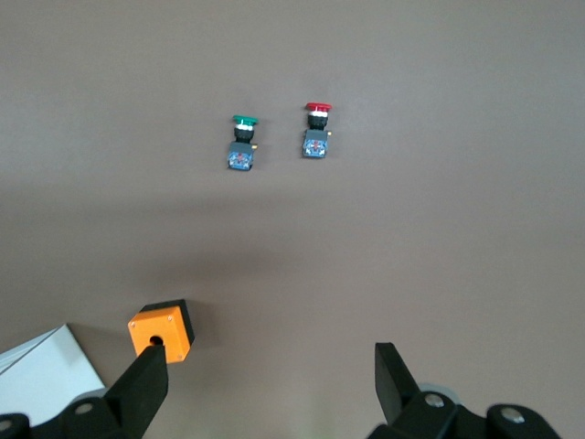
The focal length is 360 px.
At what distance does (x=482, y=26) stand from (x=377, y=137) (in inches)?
8.53

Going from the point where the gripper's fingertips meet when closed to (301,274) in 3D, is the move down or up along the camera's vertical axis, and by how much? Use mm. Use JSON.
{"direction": "down", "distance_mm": 30}

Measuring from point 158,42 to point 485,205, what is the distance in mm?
565

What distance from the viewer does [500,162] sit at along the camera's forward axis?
55.5 centimetres

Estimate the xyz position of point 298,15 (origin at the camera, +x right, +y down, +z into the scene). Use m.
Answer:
(0.006, -0.299, 0.511)

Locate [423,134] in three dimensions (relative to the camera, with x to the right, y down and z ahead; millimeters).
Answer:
(200, -133, 546)

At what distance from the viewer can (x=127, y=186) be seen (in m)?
0.559

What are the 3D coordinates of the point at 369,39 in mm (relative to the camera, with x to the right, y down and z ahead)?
(111, -267, 518)

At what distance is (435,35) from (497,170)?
229 mm

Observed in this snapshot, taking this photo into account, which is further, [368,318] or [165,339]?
[368,318]

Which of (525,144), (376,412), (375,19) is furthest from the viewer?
(376,412)

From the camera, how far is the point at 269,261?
1.917ft

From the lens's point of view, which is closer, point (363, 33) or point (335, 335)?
point (363, 33)

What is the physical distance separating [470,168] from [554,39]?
217 millimetres

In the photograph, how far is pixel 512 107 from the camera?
538mm

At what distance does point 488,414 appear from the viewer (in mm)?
99

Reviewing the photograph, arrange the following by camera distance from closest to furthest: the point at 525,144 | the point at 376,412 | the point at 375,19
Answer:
the point at 375,19 < the point at 525,144 < the point at 376,412

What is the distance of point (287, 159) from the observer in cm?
55.3

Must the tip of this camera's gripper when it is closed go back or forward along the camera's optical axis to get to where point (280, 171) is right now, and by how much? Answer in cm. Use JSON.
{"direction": "forward", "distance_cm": 39.3}

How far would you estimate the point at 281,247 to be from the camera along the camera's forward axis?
1.902 ft

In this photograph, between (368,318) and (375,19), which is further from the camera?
(368,318)

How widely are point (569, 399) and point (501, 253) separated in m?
0.316

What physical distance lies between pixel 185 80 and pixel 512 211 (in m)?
0.556

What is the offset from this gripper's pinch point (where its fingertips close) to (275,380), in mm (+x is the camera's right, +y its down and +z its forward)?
(-23, 226, 466)

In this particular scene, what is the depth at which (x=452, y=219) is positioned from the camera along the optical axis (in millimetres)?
573

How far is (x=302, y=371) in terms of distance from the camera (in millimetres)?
626

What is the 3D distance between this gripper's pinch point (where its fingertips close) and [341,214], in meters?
0.421
